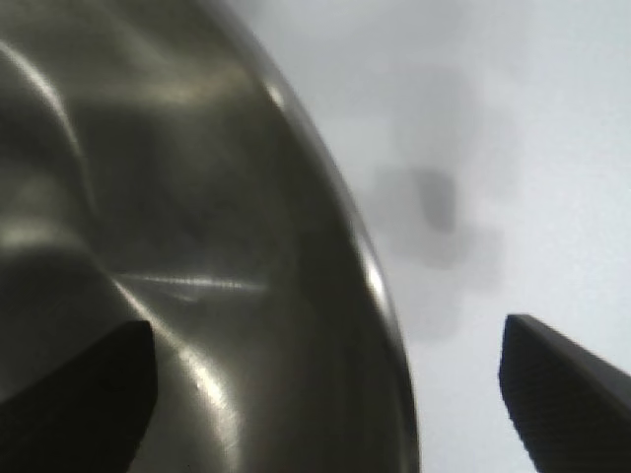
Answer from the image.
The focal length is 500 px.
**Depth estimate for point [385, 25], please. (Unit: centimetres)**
approximately 15.0 cm

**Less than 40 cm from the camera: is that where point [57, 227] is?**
yes

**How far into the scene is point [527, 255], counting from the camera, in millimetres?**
approximately 155 mm

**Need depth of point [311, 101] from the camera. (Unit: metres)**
approximately 0.155 m

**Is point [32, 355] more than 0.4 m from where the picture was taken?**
no

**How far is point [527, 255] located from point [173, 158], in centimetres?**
approximately 11.3 cm

